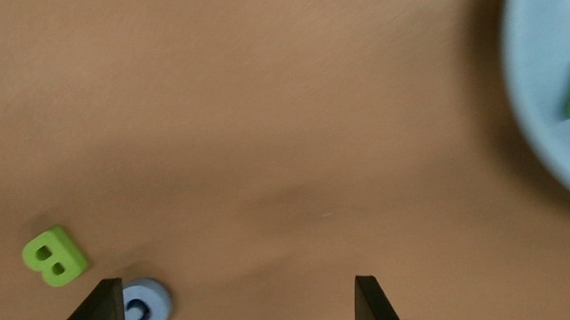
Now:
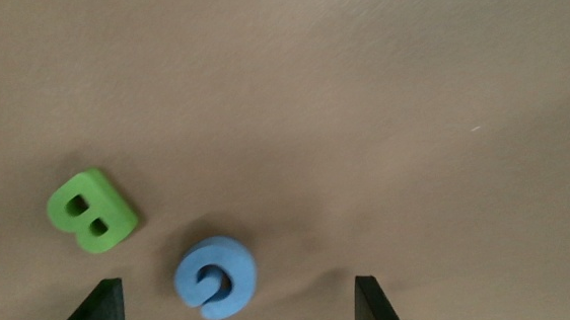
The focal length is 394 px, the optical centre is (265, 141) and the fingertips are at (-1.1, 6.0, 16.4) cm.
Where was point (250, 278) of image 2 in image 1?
[163, 309]
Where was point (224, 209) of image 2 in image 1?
[148, 259]
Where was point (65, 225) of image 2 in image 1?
[34, 266]
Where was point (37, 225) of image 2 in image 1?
[14, 265]
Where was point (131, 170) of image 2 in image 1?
[83, 228]
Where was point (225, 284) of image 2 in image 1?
[146, 313]
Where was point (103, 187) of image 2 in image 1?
[63, 241]
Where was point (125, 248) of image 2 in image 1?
[77, 283]
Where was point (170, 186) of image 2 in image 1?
[111, 241]
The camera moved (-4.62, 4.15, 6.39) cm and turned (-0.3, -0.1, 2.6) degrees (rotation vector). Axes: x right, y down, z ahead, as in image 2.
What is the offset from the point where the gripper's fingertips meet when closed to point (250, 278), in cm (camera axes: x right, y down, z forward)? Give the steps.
Match in image 1: (163, 309)
Lens distortion: small
Corrected for the turn = (163, 309) rotated by (0.3, 0.1, -2.6) degrees = (172, 311)
Shift in x = 172 - 250 = -78 px
Pixels from centre = 172 - 265 = -93 px
Depth = (focal length × move right - pixels from centre × move ahead) / shift = (394 × (-4.62) - (-93) × 6.39) / (-78) = (-1820.28 - (-594.27)) / (-78) = -1226.01 / (-78) = 15.7 cm
Right of the camera = (x - centre x) × depth / focal length = (250 - 265) × 15.7 / 394 = -0.6 cm
Down from the camera = (y - centre y) × depth / focal length = (278 - 141) × 15.7 / 394 = 5.5 cm
From the fingertips = (right, down, depth) - fingertips = (-0.6, 5.5, 15.7) - (-1.1, 6.0, 16.4) = (0.5, -0.5, -0.7) cm
Would the fingertips close on that exact spot? yes
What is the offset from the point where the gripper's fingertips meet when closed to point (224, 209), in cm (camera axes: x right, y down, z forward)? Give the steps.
Match in image 1: (148, 259)
Lens distortion: small
Corrected for the turn = (148, 259) rotated by (0.3, 0.1, -2.6) degrees = (154, 262)
Shift in x = 154 - 224 = -70 px
Pixels from centre = 154 - 265 = -111 px
Depth = (focal length × move right - pixels from centre × move ahead) / shift = (394 × (-4.62) - (-111) × 6.39) / (-70) = (-1820.28 - (-709.29)) / (-70) = -1110.99 / (-70) = 15.9 cm
Right of the camera = (x - centre x) × depth / focal length = (224 - 265) × 15.9 / 394 = -1.7 cm
Down from the camera = (y - centre y) × depth / focal length = (209 - 141) × 15.9 / 394 = 2.7 cm
From the fingertips = (right, down, depth) - fingertips = (-1.7, 2.7, 15.9) - (-1.1, 6.0, 16.4) = (-0.6, -3.3, -0.5) cm
Would the fingertips close on that exact spot? no
